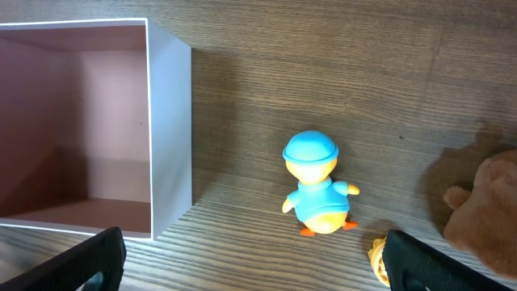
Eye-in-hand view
the brown plush toy @ (480, 233) lateral side - Right.
depth of the brown plush toy @ (480, 233) - 0.224 metres.
